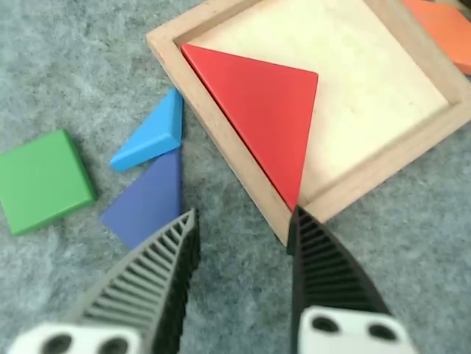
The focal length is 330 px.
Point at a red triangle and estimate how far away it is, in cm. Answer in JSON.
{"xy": [261, 110], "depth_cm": 15.8}
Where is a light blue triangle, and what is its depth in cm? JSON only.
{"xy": [151, 136], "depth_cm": 14.7}
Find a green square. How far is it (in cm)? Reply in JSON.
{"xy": [44, 178], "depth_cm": 14.5}
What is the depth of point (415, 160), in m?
0.169
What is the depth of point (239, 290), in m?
0.153
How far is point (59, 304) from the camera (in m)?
0.145
